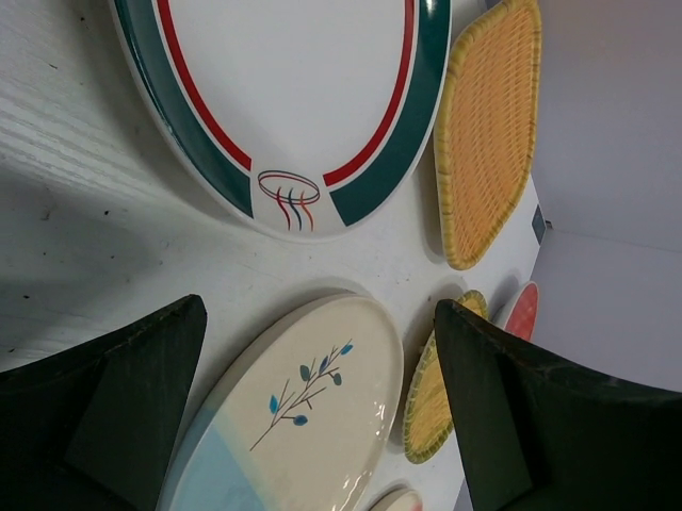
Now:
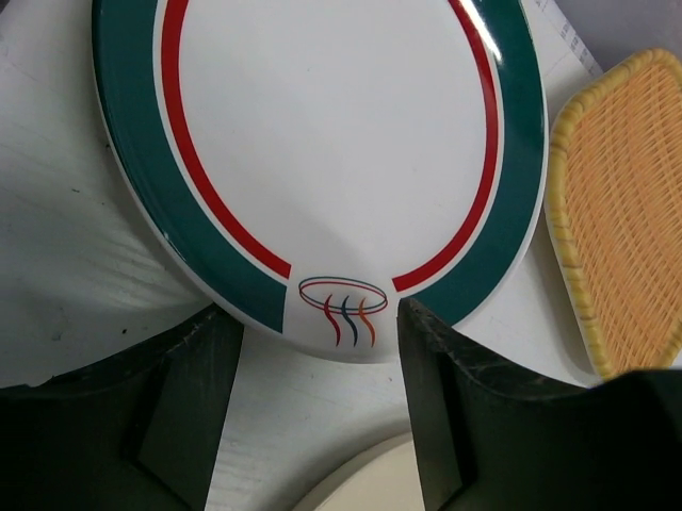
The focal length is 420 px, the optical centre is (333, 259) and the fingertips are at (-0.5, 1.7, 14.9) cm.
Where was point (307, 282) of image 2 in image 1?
[263, 175]
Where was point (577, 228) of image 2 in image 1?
[450, 142]
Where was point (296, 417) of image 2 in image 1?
[242, 287]
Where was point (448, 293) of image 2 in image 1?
[361, 190]
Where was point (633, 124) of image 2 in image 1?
[499, 56]
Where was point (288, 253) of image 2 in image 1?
[248, 149]
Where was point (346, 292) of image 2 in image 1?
[291, 185]
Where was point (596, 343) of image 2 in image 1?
[449, 232]
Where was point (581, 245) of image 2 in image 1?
[451, 156]
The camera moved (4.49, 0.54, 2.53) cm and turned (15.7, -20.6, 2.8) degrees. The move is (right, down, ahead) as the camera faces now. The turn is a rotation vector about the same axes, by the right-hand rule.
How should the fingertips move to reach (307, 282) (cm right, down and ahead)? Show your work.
Same point in image 1: (263, 175)
Lens distortion: small
Corrected for the turn = (263, 175) rotated by (-15.7, 20.6, -2.8) degrees = (415, 292)
Shift in x = 415 - 307 = 108 px
Pixels from centre = 415 - 333 = 82 px
Depth = (focal length * move right - pixels from centre * move ahead) / shift = (420 * 4.49 - 82 * 2.53) / 108 = (1885.8 - 207.46) / 108 = 1678.34 / 108 = 15.5 cm
Right of the camera = (x - centre x) * depth / focal length = (307 - 333) * 15.5 / 420 = -1.0 cm
Down from the camera = (y - centre y) * depth / focal length = (282 - 259) * 15.5 / 420 = 0.8 cm
From the fingertips = (right, down, depth) - fingertips = (-1.0, 0.8, 15.5) - (-0.5, 1.7, 14.9) = (-0.5, -0.9, 0.6) cm
Between the fingers? maybe
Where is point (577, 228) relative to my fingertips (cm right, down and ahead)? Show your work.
Same point in image 1: (450, 142)
Lens distortion: small
Corrected for the turn = (450, 142) rotated by (-15.7, 20.6, -2.8) degrees = (626, 241)
Shift in x = 626 - 577 = 49 px
Pixels from centre = 626 - 333 = 293 px
Depth = (focal length * move right - pixels from centre * move ahead) / shift = (420 * 4.49 - 293 * 2.53) / 49 = (1885.8 - 741.29) / 49 = 1144.51 / 49 = 23.4 cm
Right of the camera: about 13.7 cm
Down from the camera: about -1.8 cm
From the fingertips = (right, down, depth) - fingertips = (13.7, -1.8, 23.4) - (-0.5, 1.7, 14.9) = (14.2, -3.5, 8.5) cm
Between the fingers? no
